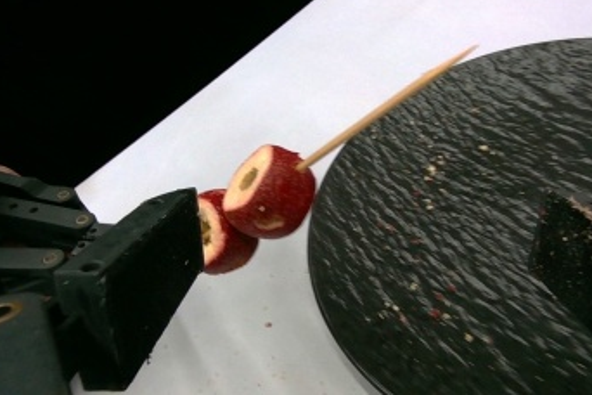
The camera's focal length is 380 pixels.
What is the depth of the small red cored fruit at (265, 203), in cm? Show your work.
Physical size ≈ 3.0 cm
Edges: (250, 234), (291, 151)
Apparent size = sqrt((291 - 250)^2 + (234 - 151)^2) = 93 px
Distance from the camera = focal length * physical size / apparent size = 380 * 3.0 / 93 = 12.3 cm
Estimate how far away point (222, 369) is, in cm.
19.5
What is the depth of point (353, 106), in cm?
30.2
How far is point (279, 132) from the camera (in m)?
0.326
